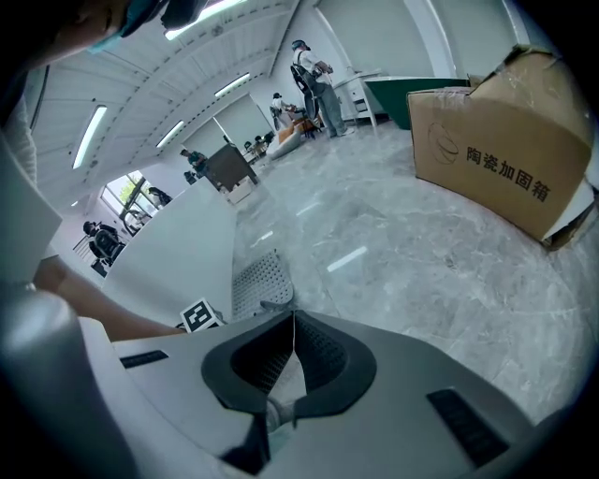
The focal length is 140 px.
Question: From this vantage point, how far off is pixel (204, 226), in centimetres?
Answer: About 90.0 centimetres from the camera.

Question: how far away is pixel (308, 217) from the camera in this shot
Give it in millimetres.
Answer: The camera is 897 millimetres from pixel (308, 217).

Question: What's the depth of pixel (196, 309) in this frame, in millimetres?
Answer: Approximately 246 millimetres.

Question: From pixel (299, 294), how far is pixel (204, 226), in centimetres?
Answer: It comes to 81.7 centimetres.

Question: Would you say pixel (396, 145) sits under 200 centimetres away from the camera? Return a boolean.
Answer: True

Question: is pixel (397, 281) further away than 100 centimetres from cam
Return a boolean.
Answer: False

